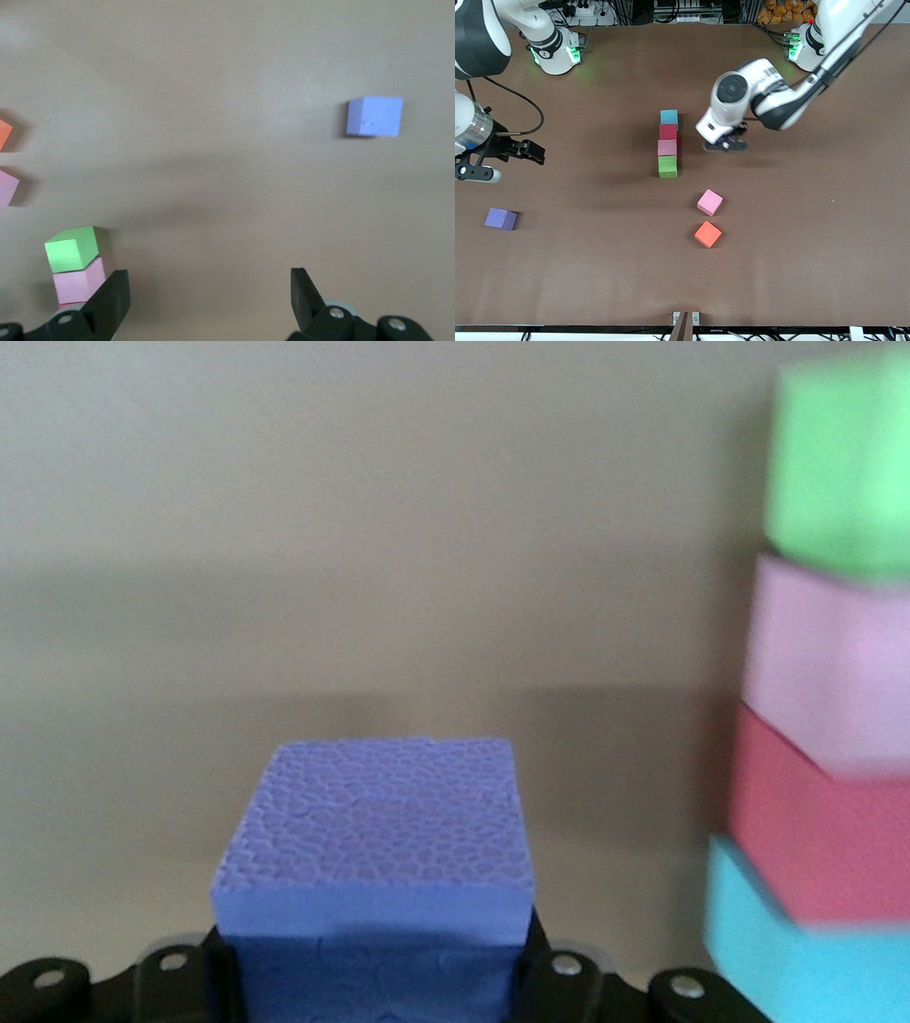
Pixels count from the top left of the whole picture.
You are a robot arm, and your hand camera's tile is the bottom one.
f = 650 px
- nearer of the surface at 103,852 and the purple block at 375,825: purple block at 375,825
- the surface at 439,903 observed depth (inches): 4.6
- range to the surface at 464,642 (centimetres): 26.0
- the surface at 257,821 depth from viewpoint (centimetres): 13.5
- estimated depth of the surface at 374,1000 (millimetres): 123
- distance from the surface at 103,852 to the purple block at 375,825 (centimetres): 22.0
